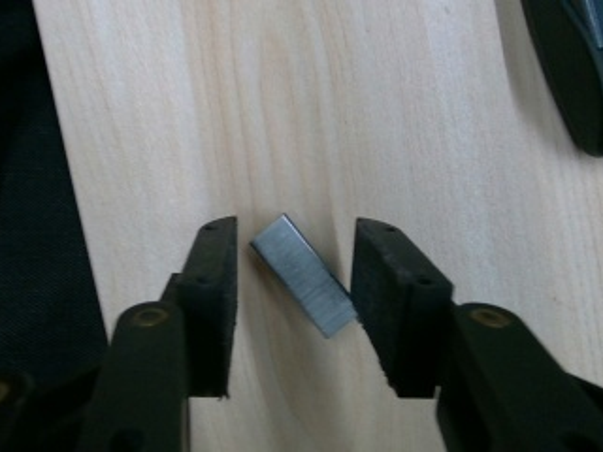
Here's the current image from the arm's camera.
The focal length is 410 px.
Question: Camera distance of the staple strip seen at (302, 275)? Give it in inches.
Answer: Around 4.3 inches.

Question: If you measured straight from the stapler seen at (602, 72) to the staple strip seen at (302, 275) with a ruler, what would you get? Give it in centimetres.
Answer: Around 8.8 centimetres.

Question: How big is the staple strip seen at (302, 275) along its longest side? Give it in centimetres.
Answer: Around 3.4 centimetres.

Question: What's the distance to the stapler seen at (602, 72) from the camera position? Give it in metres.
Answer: Around 0.099 metres.

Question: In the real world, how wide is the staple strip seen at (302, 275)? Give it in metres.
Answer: Around 0.012 metres.

